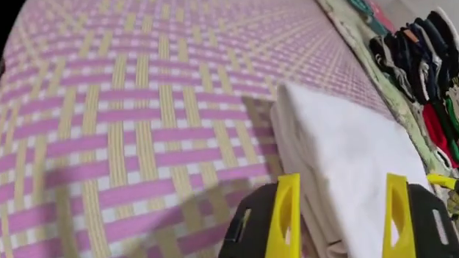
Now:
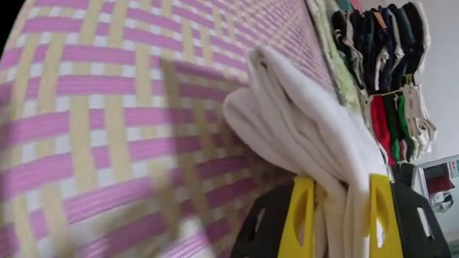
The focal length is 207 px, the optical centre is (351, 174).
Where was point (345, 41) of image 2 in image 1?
[386, 63]
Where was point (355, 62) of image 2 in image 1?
[400, 78]
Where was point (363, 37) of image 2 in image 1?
[400, 55]
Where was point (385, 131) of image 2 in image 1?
[441, 135]
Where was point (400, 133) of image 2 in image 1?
[455, 133]
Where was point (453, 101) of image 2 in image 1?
out of view
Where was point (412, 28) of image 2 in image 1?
[441, 34]
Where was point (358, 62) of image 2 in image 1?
[403, 78]
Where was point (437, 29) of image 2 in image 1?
out of view
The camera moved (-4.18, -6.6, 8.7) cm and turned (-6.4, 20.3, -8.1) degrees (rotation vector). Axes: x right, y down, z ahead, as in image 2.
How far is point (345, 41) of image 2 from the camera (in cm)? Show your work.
Match in image 1: (386, 63)
Lens distortion: too large to triangulate
Depth: about 84.4 cm
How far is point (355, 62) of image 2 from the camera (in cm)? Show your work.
Match in image 1: (400, 78)
Lens distortion: too large to triangulate
Depth: about 94.7 cm
